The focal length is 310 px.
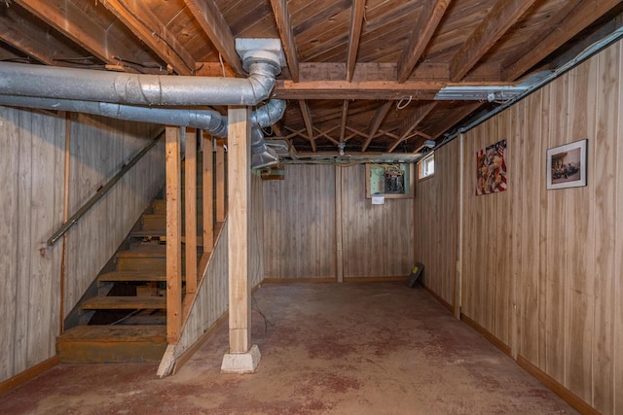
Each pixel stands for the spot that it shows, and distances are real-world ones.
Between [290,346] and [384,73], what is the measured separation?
8.67 feet

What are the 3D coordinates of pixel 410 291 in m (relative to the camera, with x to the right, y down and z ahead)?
(1.63, 1.38, 5.11)

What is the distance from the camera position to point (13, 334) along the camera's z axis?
7.38 ft

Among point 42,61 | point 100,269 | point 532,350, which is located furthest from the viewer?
point 100,269

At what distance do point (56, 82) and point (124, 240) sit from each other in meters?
1.99

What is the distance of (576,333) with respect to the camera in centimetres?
202

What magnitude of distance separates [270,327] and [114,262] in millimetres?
1813

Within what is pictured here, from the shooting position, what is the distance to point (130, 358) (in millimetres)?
2660

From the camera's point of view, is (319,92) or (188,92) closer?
(188,92)

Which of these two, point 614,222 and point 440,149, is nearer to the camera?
point 614,222

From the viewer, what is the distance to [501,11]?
178 cm

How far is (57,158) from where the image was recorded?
2598 mm

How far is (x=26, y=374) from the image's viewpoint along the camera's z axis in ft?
7.68

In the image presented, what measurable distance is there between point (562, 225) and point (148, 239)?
13.2ft

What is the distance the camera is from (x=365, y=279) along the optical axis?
584cm

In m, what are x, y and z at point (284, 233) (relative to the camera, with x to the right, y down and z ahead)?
(-0.51, 0.50, 5.91)

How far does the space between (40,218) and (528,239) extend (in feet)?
12.9

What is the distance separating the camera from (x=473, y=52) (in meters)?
2.13

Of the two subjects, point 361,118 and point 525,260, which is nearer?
point 525,260

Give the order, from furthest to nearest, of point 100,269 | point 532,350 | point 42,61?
point 100,269 → point 532,350 → point 42,61

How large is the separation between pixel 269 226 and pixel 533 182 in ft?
14.3

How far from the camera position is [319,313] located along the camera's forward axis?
4.02 metres

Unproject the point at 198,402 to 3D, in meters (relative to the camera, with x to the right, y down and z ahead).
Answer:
(-0.78, 1.35, 2.13)
